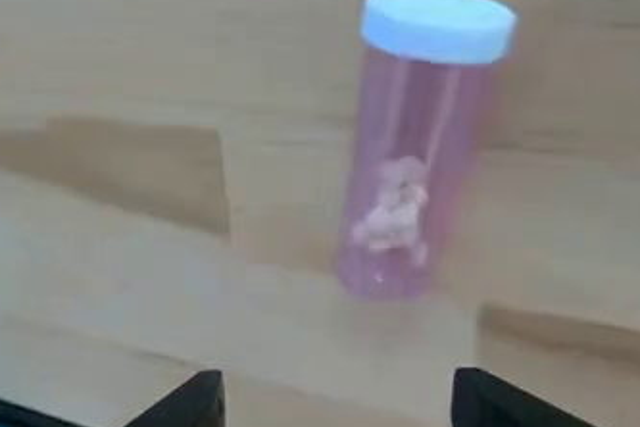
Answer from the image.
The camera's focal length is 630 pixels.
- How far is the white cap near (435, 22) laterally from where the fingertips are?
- Should be 1.4 cm right.
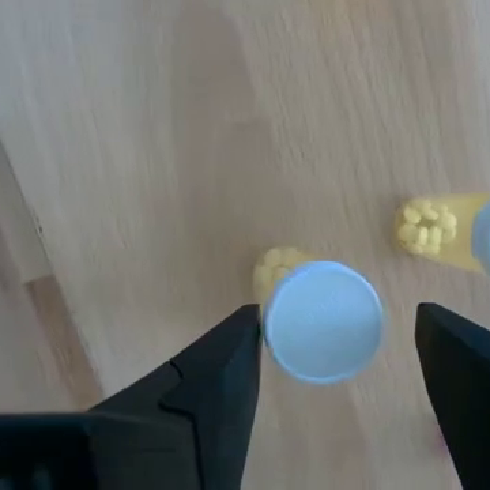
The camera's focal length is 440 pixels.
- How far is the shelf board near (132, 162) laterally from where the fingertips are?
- Should be 6.6 cm left.
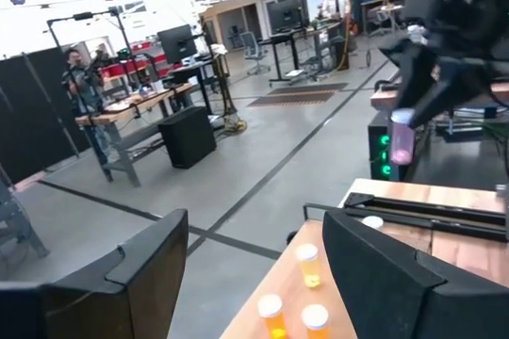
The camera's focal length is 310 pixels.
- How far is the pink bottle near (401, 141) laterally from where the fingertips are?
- Should be 19.3 cm right.
